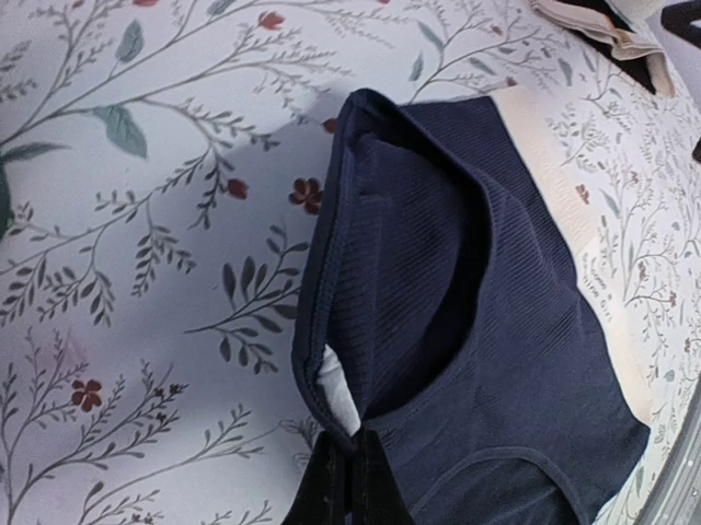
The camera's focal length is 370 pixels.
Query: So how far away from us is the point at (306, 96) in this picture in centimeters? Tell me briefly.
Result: Somewhere near 17.1 centimeters.
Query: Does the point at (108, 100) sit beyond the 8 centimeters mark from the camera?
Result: Yes
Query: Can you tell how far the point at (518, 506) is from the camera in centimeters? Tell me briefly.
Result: It's about 16.2 centimeters away.
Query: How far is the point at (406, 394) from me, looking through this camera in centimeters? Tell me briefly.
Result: The depth is 13.7 centimeters.
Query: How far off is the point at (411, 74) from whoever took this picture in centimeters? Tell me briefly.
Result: Around 19.5 centimeters.
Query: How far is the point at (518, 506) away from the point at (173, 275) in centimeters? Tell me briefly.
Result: I'd say 21.3 centimeters.
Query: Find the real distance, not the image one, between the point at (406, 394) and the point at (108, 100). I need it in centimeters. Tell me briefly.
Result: ~18.4 centimeters
